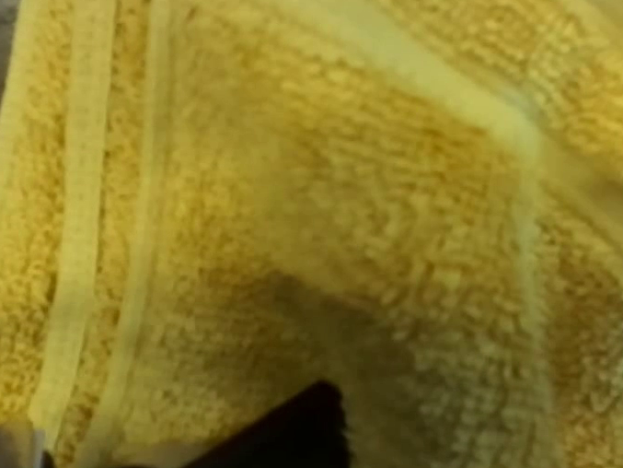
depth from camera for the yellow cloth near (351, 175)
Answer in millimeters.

125 mm

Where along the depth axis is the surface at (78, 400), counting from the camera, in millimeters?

138 mm

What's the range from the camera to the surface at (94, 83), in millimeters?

136 mm

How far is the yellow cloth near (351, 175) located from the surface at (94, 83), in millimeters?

53 mm

